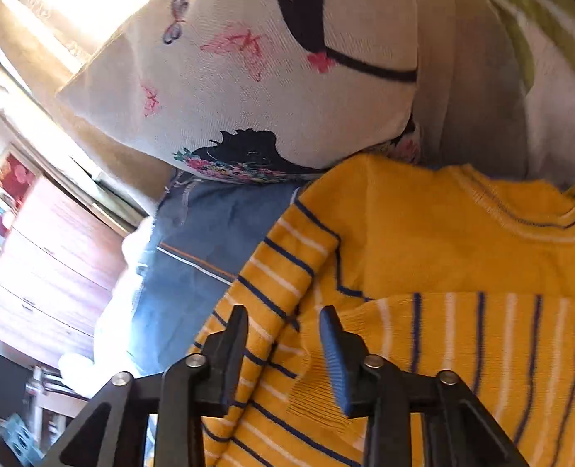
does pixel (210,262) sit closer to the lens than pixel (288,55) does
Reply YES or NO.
NO
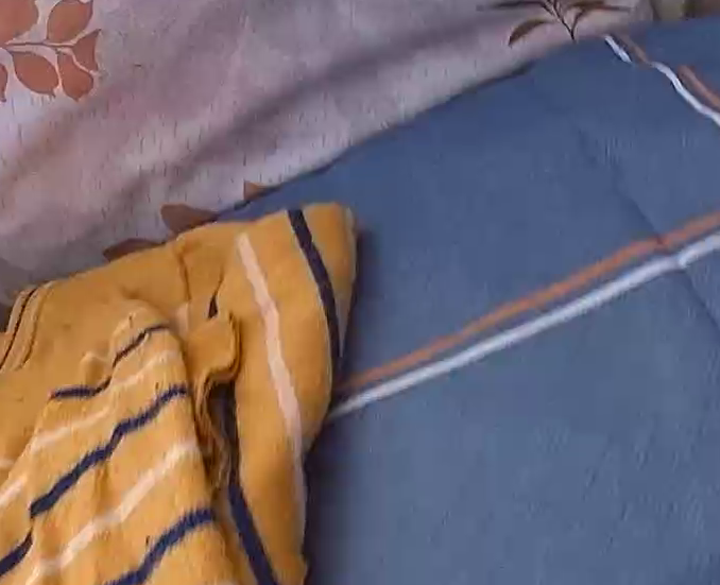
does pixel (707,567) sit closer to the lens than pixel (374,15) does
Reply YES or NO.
YES
